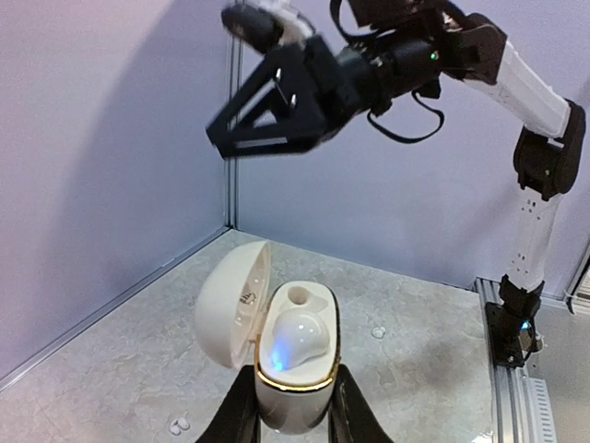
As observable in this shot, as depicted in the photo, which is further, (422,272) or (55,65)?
(422,272)

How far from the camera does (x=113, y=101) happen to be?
0.486 metres

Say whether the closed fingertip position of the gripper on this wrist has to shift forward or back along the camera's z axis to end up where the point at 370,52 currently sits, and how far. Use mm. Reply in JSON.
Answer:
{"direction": "forward", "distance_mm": 128}

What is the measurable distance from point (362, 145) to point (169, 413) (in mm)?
685

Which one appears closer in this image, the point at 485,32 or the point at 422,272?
the point at 485,32

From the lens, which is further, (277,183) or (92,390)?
(277,183)

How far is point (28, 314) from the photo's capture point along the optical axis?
1.274ft

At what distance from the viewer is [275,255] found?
0.789 m

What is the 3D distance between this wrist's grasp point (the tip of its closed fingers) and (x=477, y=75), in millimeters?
289

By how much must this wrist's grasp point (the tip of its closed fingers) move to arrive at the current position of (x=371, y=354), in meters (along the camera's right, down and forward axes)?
(0.135, 0.185, 0.405)

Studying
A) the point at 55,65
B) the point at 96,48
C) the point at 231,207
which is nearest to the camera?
the point at 55,65

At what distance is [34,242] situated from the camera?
0.393 metres

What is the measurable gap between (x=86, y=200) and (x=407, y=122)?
0.697 m

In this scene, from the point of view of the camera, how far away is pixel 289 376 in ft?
0.227

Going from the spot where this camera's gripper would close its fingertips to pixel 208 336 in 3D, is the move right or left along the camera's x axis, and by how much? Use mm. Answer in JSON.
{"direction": "left", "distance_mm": 21}

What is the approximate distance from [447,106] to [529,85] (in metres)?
0.392

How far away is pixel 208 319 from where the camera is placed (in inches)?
2.84

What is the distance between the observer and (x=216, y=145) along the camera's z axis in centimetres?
21.0

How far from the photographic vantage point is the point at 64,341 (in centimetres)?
43.8

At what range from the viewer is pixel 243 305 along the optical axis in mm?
79

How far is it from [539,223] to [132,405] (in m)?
0.673

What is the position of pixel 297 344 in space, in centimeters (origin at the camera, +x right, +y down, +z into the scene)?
(0.1, 3.1, 7.2)

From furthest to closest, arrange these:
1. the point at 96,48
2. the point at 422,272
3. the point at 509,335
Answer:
the point at 422,272 → the point at 509,335 → the point at 96,48

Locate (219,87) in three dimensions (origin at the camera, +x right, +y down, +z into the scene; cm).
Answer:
(-19.4, -34.7, 77.3)

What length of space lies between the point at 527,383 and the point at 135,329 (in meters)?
0.727

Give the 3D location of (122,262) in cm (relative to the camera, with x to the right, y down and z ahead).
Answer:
(-36.1, 9.5, 59.3)

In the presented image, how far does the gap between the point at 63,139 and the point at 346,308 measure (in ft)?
2.009
